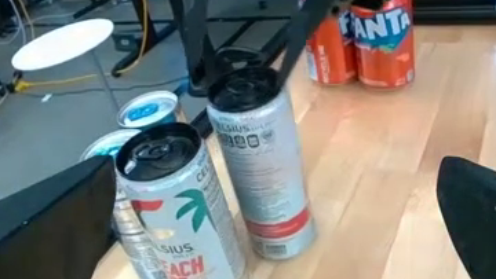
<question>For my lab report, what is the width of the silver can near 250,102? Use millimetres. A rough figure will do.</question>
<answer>53</answer>
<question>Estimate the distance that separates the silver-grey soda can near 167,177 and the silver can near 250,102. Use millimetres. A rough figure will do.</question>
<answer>80</answer>
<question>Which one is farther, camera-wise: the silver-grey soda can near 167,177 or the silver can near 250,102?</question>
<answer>silver can</answer>
